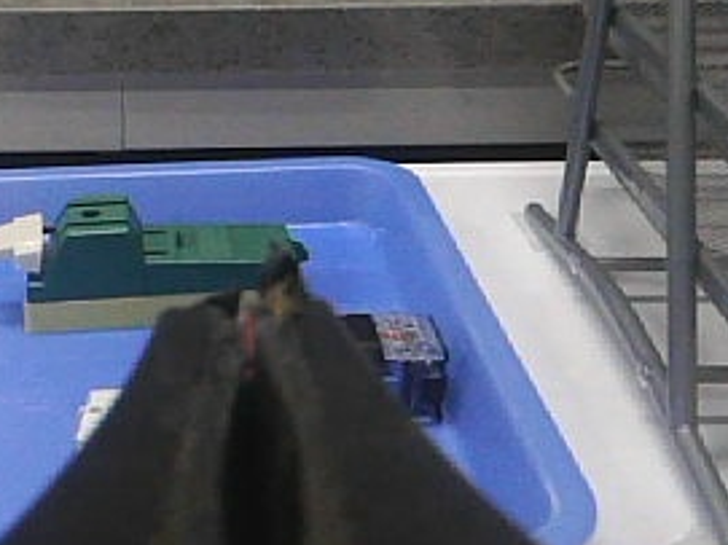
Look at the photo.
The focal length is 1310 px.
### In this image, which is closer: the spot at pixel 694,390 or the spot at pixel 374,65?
The spot at pixel 694,390

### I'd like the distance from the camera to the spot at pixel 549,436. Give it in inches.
18.1 inches

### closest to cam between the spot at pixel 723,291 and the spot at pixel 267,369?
The spot at pixel 267,369

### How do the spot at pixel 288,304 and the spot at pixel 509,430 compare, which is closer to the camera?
The spot at pixel 288,304

